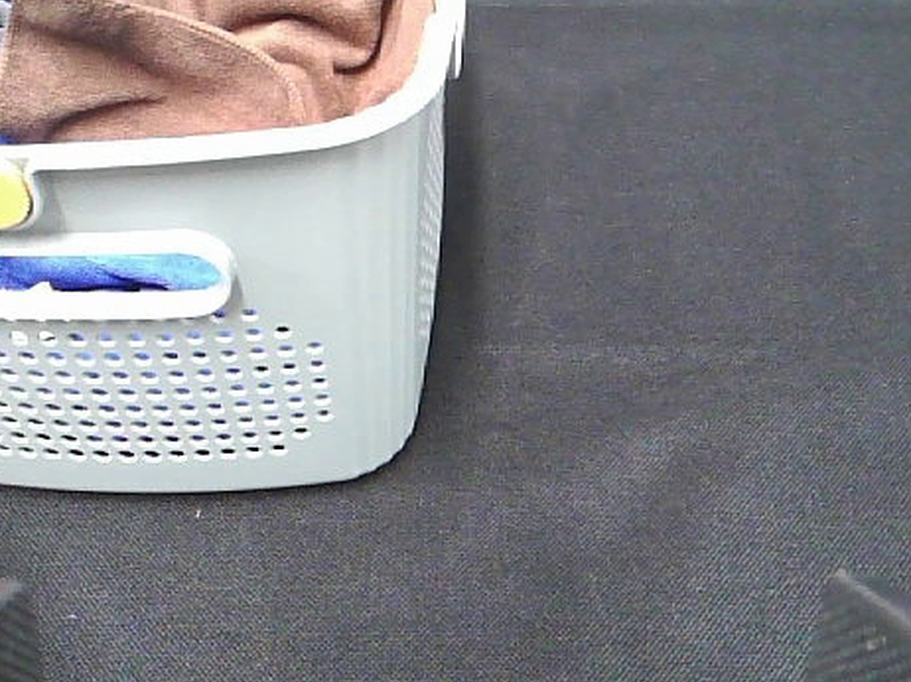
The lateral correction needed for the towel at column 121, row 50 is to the left.
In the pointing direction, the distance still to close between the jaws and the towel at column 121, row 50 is 38 cm.
